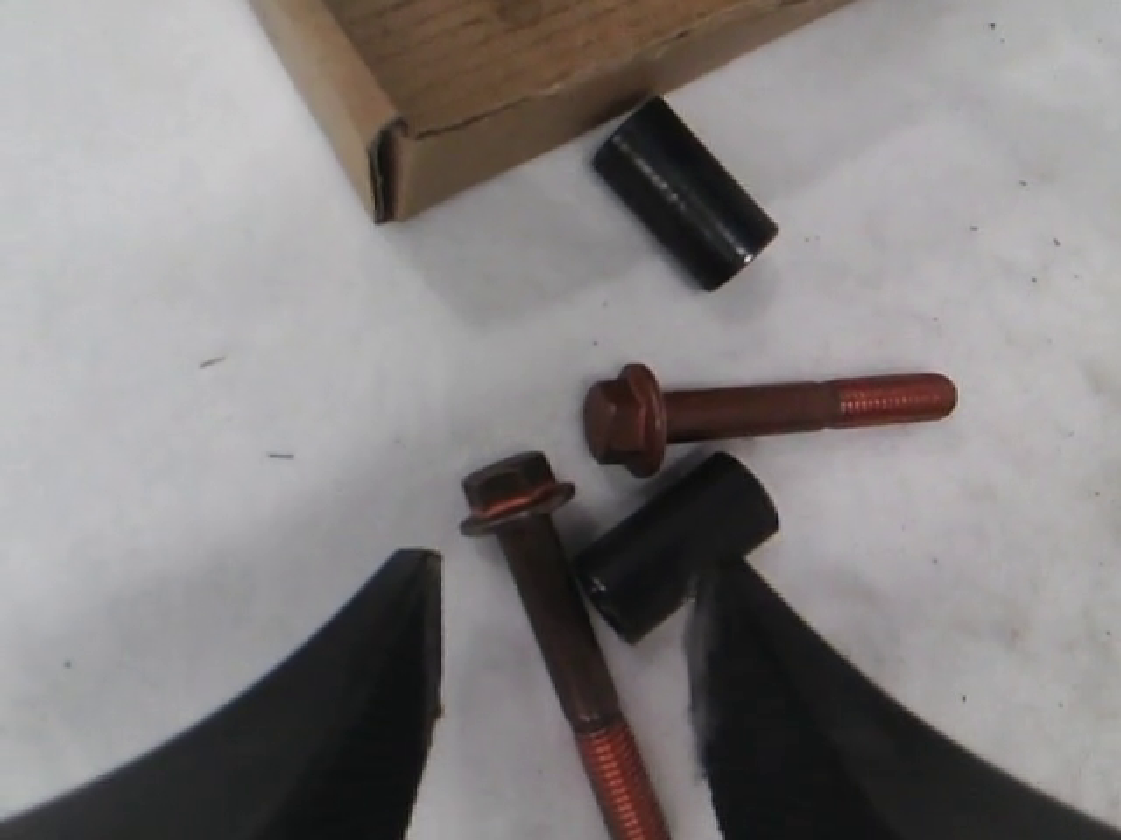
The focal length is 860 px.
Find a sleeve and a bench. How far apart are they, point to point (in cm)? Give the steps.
Sleeve: at (675, 548), depth ≈ 14.7 cm
Bench: at (211, 350), depth ≈ 14.9 cm
Offset across the image ≈ 8.6 cm
Depth offset = 14.9 - 14.7 = 0.2 cm
Total distance = sqrt(offset across the image^2 + depth offset^2) = sqrt(8.6^2 + 0.2^2) = 8.6 cm
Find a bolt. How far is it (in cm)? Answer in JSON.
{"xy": [526, 560], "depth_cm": 14.6}
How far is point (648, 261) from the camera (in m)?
0.168
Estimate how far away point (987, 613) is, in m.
0.175
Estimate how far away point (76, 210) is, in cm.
14.8
